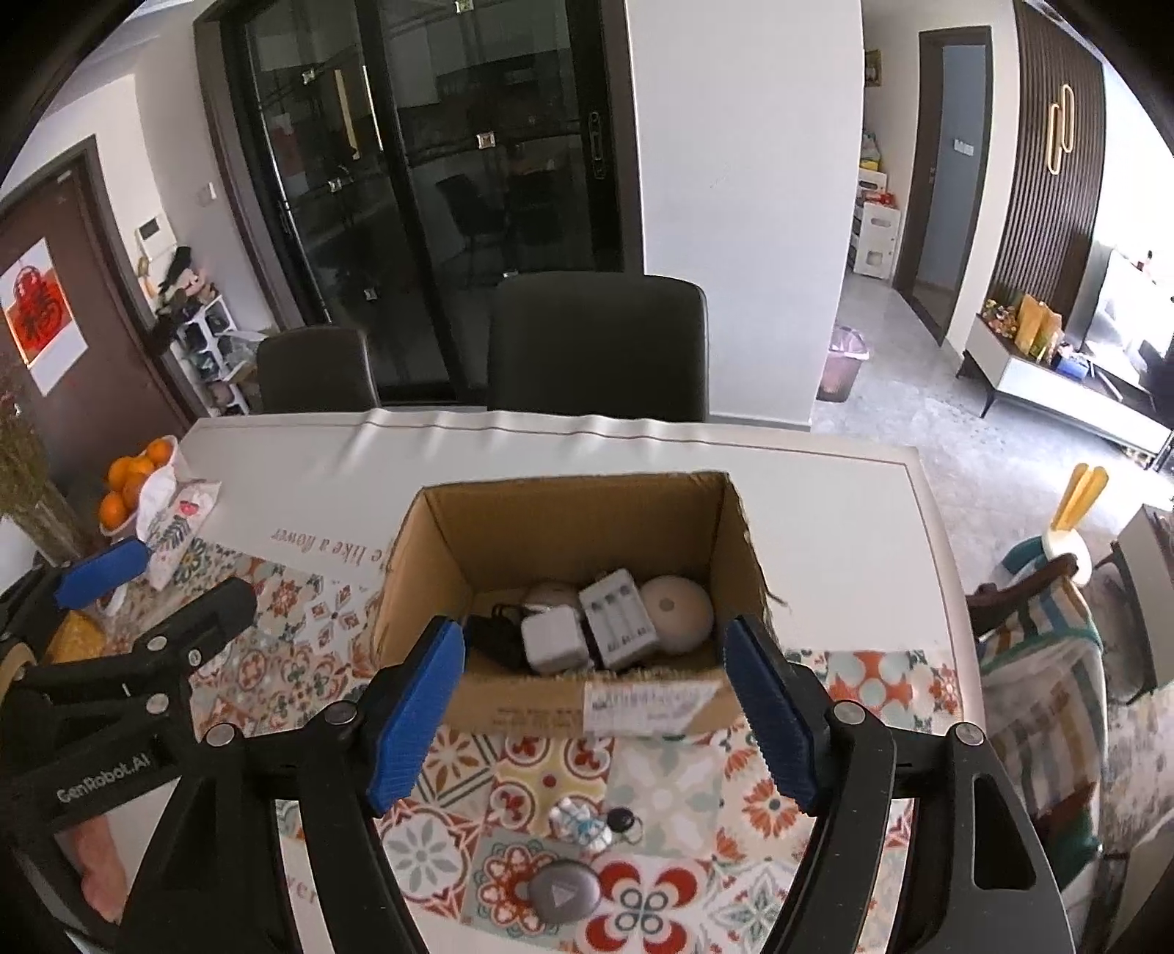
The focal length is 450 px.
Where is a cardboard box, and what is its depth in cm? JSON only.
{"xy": [470, 548], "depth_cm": 37.3}
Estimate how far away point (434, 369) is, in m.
1.78
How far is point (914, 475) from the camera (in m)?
0.48
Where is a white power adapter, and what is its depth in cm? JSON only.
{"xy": [552, 637], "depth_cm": 33.3}
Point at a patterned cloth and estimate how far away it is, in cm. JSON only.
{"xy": [706, 875], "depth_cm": 25.2}
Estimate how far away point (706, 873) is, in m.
0.25
